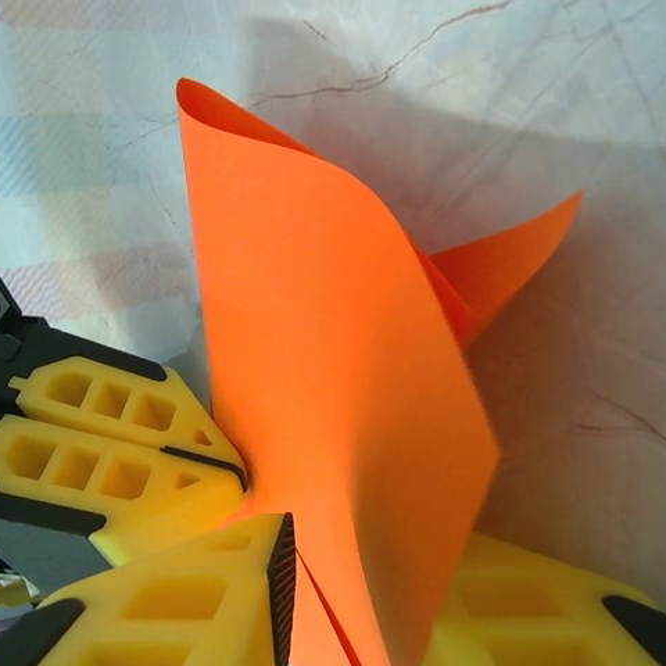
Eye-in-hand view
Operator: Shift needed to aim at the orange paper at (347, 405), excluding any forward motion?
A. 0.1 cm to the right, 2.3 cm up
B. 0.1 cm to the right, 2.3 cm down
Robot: A
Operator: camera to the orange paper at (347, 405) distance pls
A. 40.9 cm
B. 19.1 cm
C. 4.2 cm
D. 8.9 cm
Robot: D
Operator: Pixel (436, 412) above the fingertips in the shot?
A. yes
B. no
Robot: A
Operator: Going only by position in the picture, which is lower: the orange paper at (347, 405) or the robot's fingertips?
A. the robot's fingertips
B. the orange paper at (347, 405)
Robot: A
